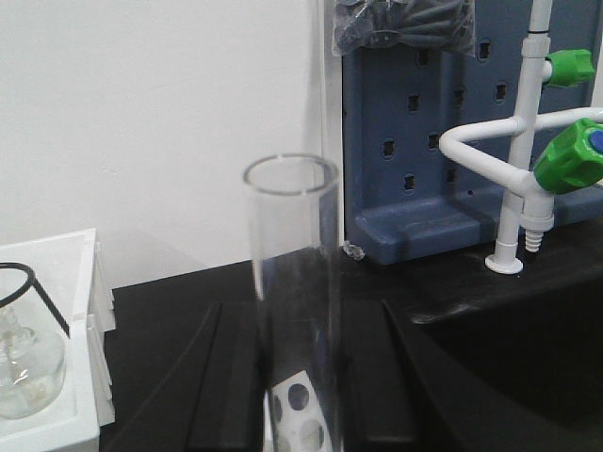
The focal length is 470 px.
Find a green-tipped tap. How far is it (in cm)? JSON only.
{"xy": [568, 167], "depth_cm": 32.3}
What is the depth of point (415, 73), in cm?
61.1
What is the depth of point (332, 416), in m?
0.098
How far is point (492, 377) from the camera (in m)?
0.587
